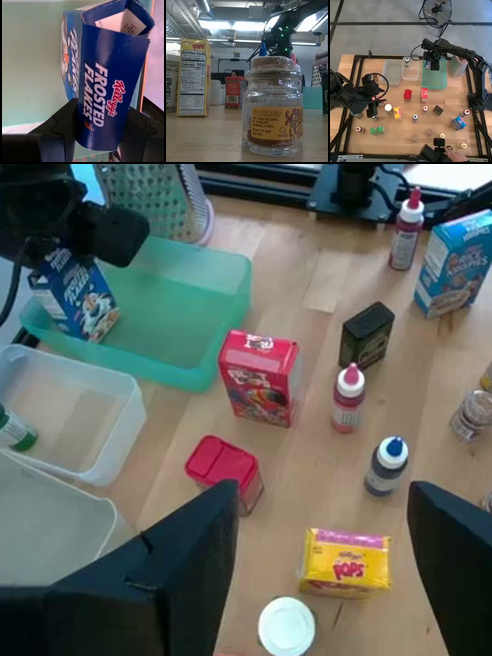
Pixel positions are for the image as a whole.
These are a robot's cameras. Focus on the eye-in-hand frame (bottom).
| the red box at 258,376 real width (centimetres) | 8.1 |
| longest extent of the blue box at 457,260 (centimetres) | 13.4 |
| range to the blue box at 457,260 (centimetres) | 52.5 |
| measured distance the red box at 258,376 to the blue box at 457,260 (centimetres) | 27.6 |
